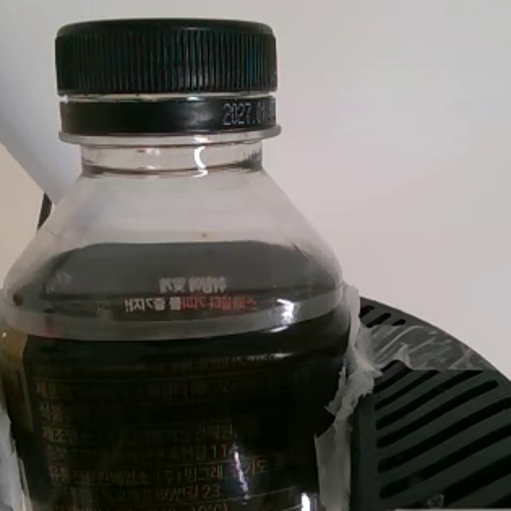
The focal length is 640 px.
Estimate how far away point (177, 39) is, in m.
0.092
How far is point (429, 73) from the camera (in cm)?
51.3
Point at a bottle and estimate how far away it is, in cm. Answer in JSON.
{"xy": [174, 338], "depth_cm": 8.8}
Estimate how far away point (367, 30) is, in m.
0.491
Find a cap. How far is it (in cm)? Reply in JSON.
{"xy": [151, 75], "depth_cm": 9.3}
